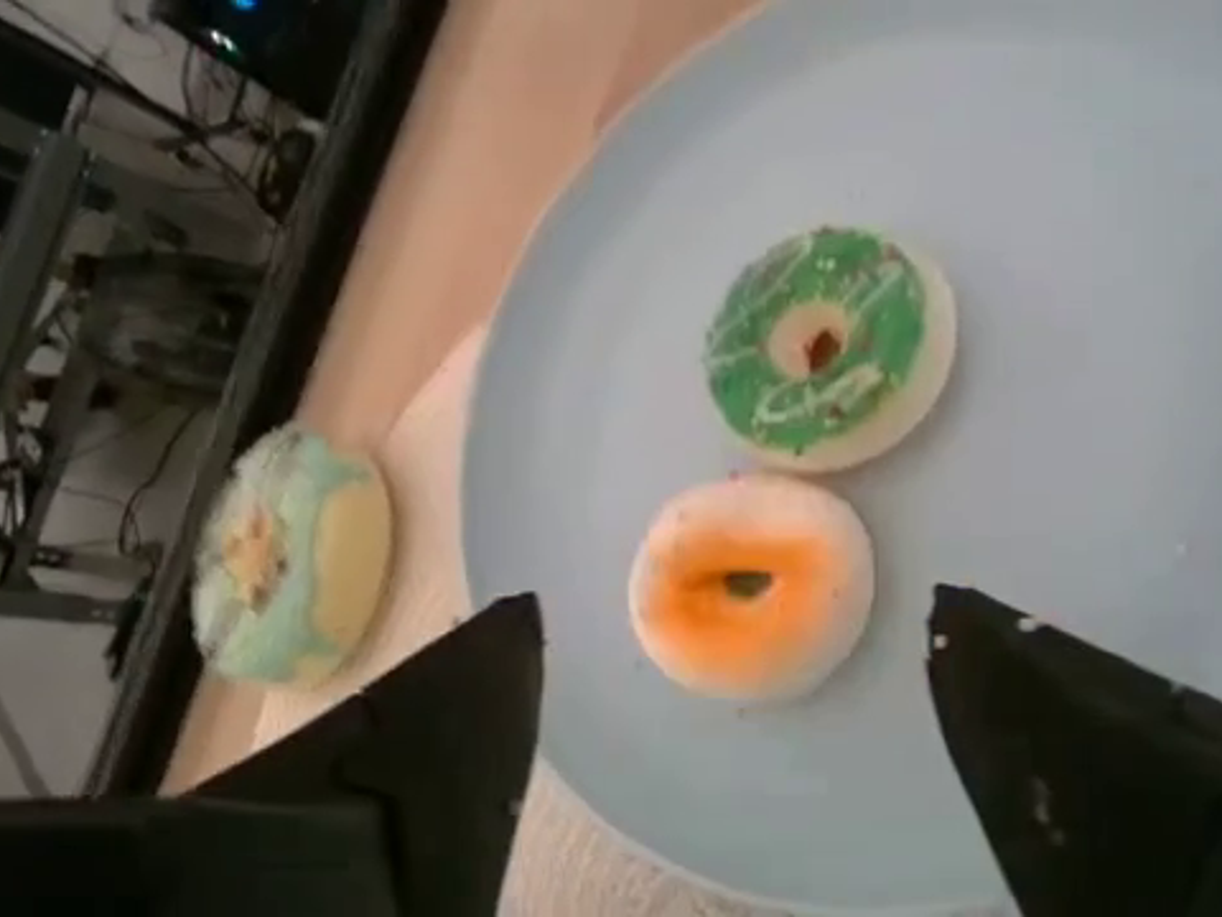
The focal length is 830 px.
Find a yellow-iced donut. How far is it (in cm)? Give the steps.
Pixel: (754, 569)
Edges: (630, 587), (871, 587)
Apparent size = 871 − 630 = 241 px
Actual size ≈ 4.9 cm
Distance = focal length × actual size ÷ apparent size = 830 × 4.9 ÷ 241 = 16.9 cm
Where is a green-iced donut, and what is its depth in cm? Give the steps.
Pixel: (828, 357)
Edges: (774, 462), (885, 239)
Apparent size = √((885 − 774)² + (462 − 239)²) = 249 px
Actual size ≈ 4.9 cm
Distance = focal length × actual size ÷ apparent size = 830 × 4.9 ÷ 249 = 16.3 cm
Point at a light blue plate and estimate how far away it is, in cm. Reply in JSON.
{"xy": [1157, 480], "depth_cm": 13.6}
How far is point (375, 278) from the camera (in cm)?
30.9
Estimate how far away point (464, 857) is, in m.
0.07
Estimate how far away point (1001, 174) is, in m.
0.17
